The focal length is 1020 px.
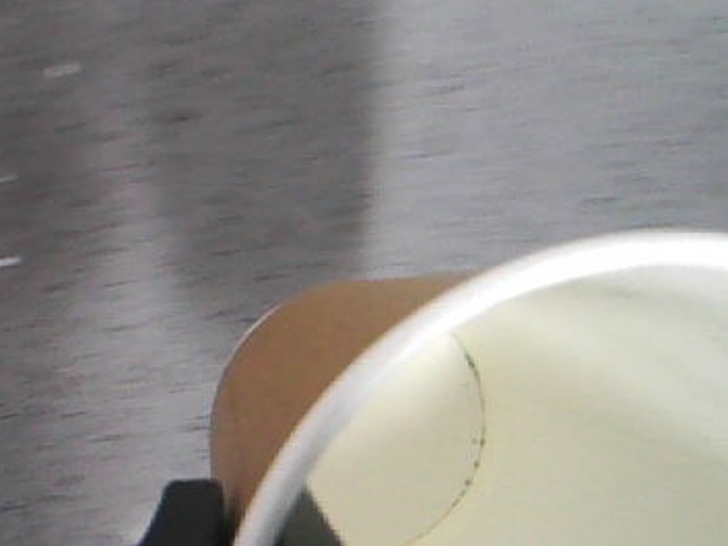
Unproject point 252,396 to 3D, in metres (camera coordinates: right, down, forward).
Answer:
(-0.014, 0.015, 0.125)

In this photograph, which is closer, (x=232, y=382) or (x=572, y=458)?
(x=232, y=382)

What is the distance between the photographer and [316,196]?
30.2cm

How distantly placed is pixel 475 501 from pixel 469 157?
14.4cm

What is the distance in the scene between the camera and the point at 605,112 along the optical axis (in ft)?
1.10

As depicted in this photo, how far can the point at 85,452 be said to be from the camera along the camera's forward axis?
272 millimetres

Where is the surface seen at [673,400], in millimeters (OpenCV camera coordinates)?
(44, 18, 152)

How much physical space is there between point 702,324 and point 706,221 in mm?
223

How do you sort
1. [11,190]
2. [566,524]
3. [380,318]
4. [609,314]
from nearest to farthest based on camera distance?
[380,318], [609,314], [566,524], [11,190]

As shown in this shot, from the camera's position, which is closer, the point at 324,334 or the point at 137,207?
the point at 324,334

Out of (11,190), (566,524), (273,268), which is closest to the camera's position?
(566,524)

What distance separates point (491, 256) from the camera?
0.32m

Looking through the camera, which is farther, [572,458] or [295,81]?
[295,81]

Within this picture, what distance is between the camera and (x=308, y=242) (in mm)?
300

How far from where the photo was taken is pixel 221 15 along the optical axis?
0.30 meters

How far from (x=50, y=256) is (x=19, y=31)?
0.213 feet

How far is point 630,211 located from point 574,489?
0.17 meters

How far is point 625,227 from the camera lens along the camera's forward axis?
13.02 inches

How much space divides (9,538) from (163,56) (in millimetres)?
143

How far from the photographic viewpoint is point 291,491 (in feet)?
0.30

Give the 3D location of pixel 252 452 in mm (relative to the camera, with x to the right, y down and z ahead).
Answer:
(-11, 19, 104)

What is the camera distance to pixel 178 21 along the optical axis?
11.61 inches

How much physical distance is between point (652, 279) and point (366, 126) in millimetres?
202
